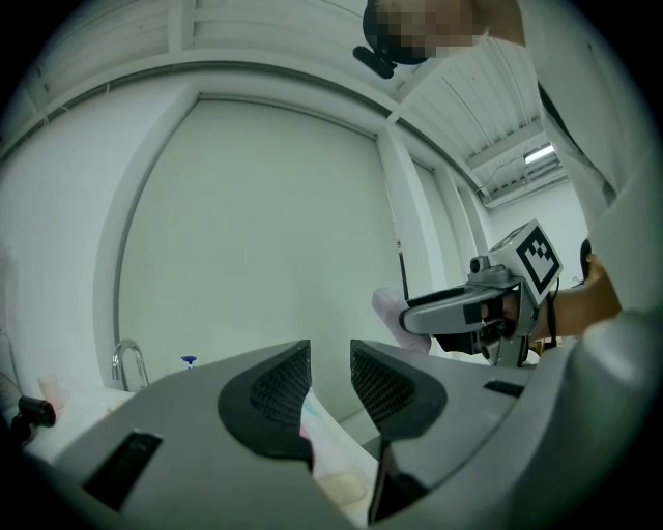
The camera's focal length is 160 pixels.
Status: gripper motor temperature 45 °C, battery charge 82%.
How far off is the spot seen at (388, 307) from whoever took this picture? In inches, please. 5.9 inches
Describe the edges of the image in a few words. Dark, rounded fisheye corners
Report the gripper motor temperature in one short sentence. The gripper motor temperature is 45 °C.
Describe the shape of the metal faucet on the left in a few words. Curved, like an upside-down U
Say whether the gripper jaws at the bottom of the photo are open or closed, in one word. Open
